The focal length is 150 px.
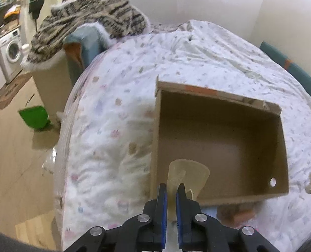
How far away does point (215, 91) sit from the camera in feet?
1.41

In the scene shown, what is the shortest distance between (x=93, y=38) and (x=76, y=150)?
40.0cm

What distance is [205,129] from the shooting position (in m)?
0.34

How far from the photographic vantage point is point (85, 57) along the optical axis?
1.421 ft

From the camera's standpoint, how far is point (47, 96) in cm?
72.1

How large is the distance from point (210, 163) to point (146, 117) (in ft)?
0.65

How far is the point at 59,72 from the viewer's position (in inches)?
23.02

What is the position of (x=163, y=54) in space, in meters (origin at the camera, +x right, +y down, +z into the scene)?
(0.036, -0.388, 0.770)

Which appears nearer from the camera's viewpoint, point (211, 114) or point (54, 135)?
point (211, 114)

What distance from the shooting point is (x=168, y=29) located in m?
1.20

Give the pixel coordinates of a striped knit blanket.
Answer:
(108,14)

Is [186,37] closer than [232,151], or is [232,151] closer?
[232,151]

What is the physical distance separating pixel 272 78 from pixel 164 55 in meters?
0.72

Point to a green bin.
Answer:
[34, 118]

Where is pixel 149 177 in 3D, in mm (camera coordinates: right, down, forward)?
(-13, 101, 292)

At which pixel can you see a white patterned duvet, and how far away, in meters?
(113, 132), 0.348 meters

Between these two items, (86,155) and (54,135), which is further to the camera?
(54,135)

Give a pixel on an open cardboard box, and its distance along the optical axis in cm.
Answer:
(279, 152), 25.5 cm

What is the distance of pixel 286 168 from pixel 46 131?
1.30m

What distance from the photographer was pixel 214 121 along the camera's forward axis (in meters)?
0.34

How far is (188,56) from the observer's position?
0.80 metres
